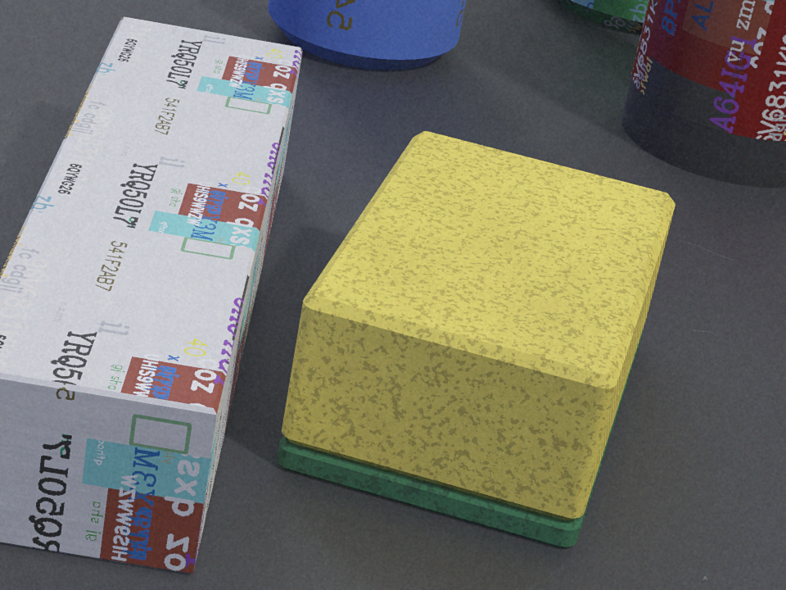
Query: Distance of the box near <139, 294> from the lens?
[A] 16.7 cm
[B] 40.1 cm
[C] 62.0 cm
[D] 25.9 cm
Result: [B]
Query: What's the distance from my viewpoint to pixel <448, 165>?
[A] 47.1 cm
[B] 84.7 cm
[C] 26.2 cm
[D] 152.4 cm
Result: [A]
Query: Work out how far the sponge near <476, 338> is from the camera's viewpoint.
[A] 18.2 cm
[B] 40.0 cm
Result: [B]
Query: What's the distance to pixel <154, 546> from the camera position?
[A] 24.8 cm
[B] 16.1 cm
[C] 38.2 cm
[D] 58.8 cm
Result: [C]
Query: Pixel <623, 96> vs pixel <18, 523>, which is nearer the lens?
[A] pixel <18, 523>
[B] pixel <623, 96>
Result: [A]
